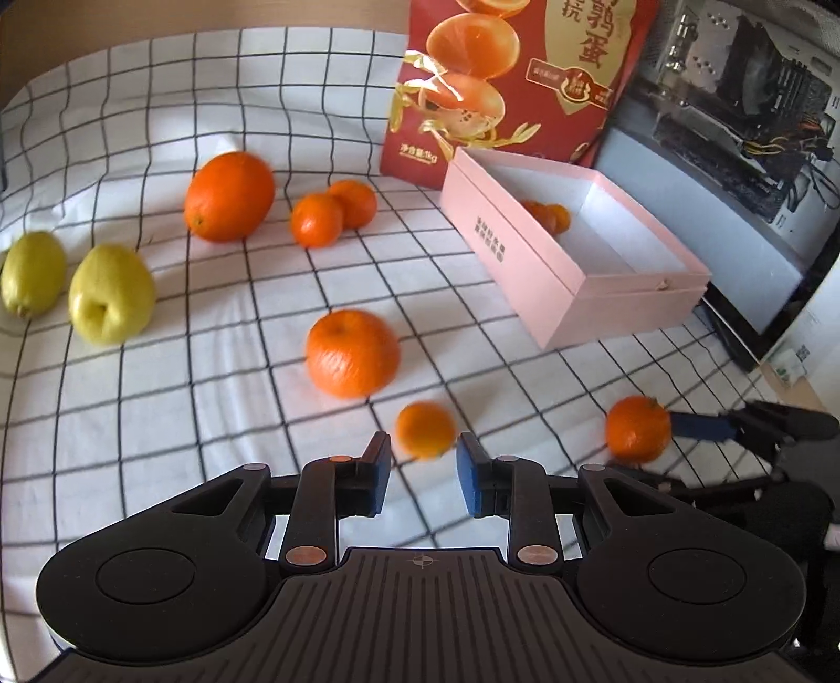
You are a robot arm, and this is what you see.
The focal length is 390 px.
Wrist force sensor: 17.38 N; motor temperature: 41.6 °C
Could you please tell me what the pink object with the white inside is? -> An open box
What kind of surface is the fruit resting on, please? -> A white cloth with dark grid lines
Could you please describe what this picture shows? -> A black robot gripper reaches towards a small orange fruit on a checked cloth, with other fruit, an open box and a second gripper nearby.
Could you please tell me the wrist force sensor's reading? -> 17.38 N
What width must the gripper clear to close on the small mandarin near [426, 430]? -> approximately 3 cm
